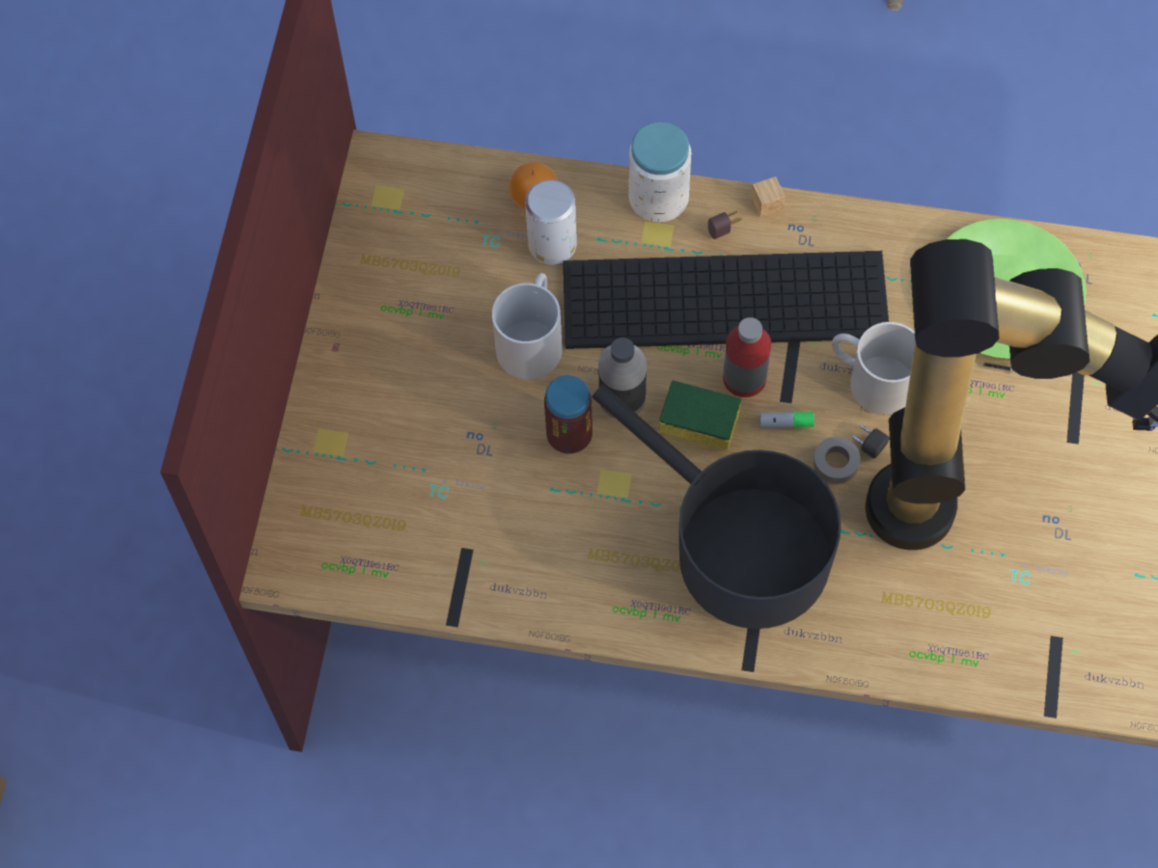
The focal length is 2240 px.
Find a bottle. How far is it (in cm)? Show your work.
Pixel: (624, 373)
Edge pixels: (598, 376), (646, 376)
Apparent size = 646 - 598 = 48 px
Actual size ~ 6.0 cm
Distance from the camera = focal length * actual size / apparent size = 2240 * 6.0 / 48 = 280.0 cm
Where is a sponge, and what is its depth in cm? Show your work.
Pixel: (700, 415)
Edge pixels: (664, 405), (735, 424)
Apparent size = sqrt((735 - 664)**2 + (424 - 405)**2) = 73 px
Actual size ~ 9.7 cm
Distance from the camera = focal length * actual size / apparent size = 2240 * 9.7 / 73 = 297.6 cm
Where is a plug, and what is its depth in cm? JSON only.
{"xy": [721, 224], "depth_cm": 303.2}
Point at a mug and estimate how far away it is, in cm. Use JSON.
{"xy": [880, 366], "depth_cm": 297.4}
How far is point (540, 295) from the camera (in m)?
2.94
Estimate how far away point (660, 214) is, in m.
3.05
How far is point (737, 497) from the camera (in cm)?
289.8
